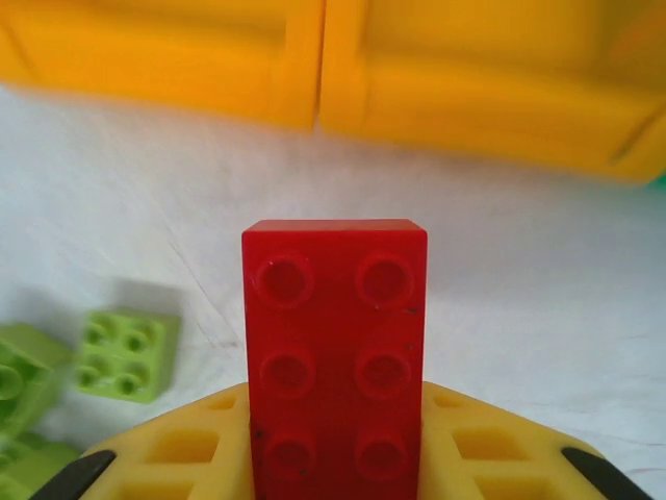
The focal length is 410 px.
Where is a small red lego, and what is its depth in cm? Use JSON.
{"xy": [336, 286], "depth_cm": 6.7}
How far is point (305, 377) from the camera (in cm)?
6.8
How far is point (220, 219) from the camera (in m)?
0.174
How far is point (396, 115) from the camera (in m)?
0.139
